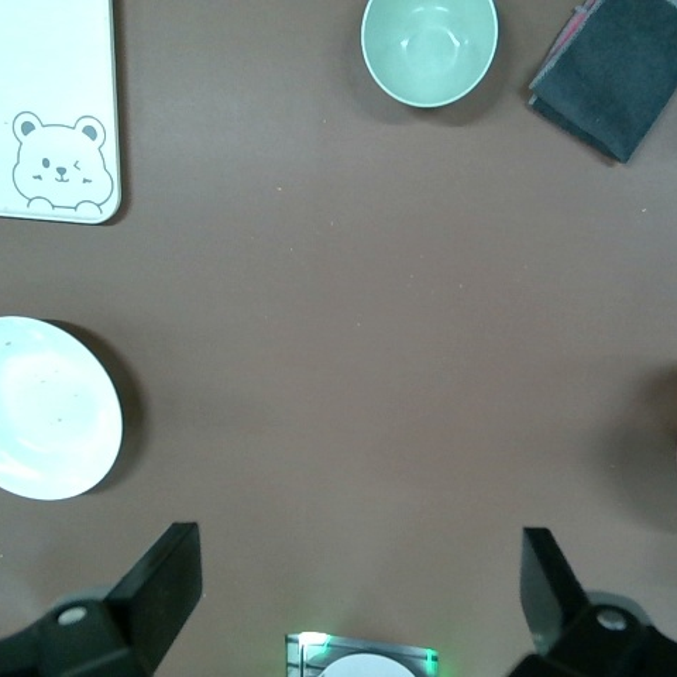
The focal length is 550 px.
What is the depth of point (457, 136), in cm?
54.4
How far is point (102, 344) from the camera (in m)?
0.636
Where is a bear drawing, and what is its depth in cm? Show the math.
Pixel: (61, 172)
Edge pixels: (59, 208), (65, 125)
Span in the image = √((65 - 59)² + (208 - 125)²) = 83 px
Real span ≈ 8.8 cm
Distance from the camera = focal length × real span / span in the image = 550 × 8.8 / 83 = 58.3 cm
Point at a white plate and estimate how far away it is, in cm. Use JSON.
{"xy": [33, 401], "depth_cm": 65.2}
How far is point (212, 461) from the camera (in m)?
0.657
